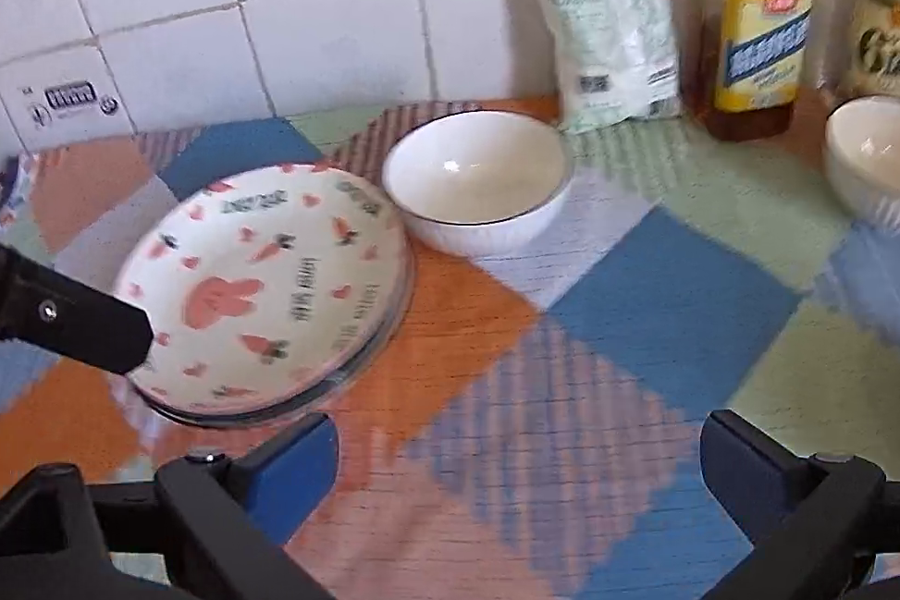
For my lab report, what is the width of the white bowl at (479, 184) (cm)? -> 11.8
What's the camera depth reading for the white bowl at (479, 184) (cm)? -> 47.3
